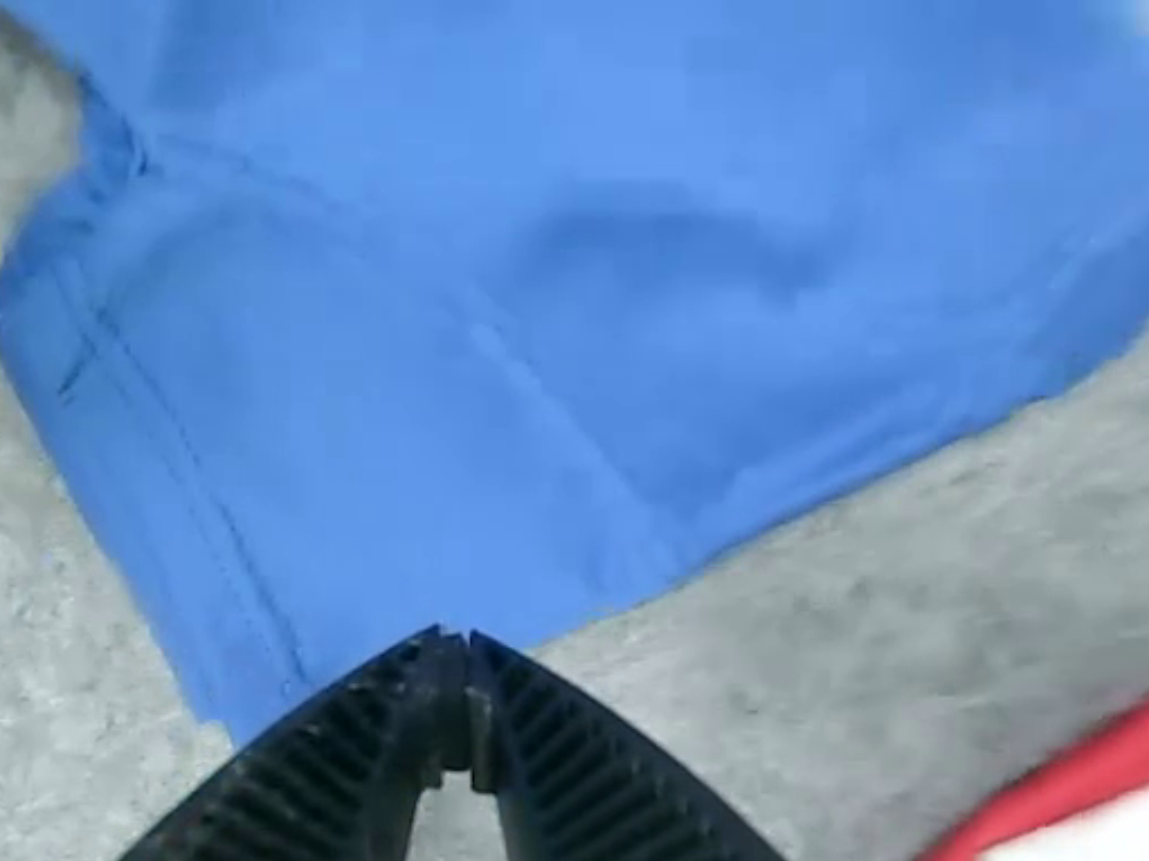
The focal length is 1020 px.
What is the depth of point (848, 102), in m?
0.191
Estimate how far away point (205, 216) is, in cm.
19.4
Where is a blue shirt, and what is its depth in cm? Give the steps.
Position in the image: (565, 295)
Opposite edges: (5, 370), (1091, 370)
Size in the image = 1091 − 5 = 1086 px
Physical size ≈ 22.0 cm
Depth = focal length × physical size / size in the image = 1020 × 22.0 / 1086 = 20.7 cm
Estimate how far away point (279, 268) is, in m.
0.198
